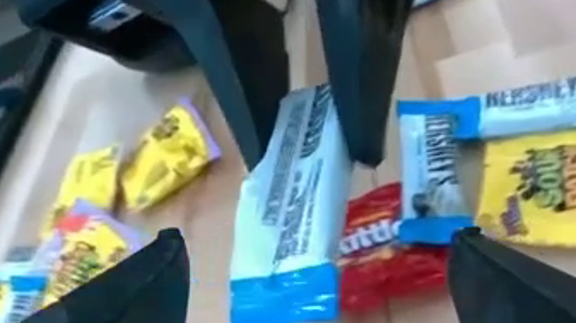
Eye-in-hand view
**Operator question: how far should I jog the arm left/right and up/down to center on the red packet @ (390, 269)? Report lengths in cm. Format: JSON Use signs: + is right and up.**
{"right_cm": 4.3, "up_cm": -7.7}

**how far ahead along the gripper direction is the red packet @ (390, 269)
Report lengths in cm. Format: JSON**
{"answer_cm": 12.1}

**how much to nudge the hand left or right for the yellow Sour Patch packet @ (176, 149)
Report lengths in cm. Format: JSON Use signs: + is right.**
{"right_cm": -7.7}

**Along the gripper's pointing direction, how far is the fingertip plane from the yellow Sour Patch packet @ (176, 149)? Report lengths in cm. Format: JSON**
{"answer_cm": 26.6}

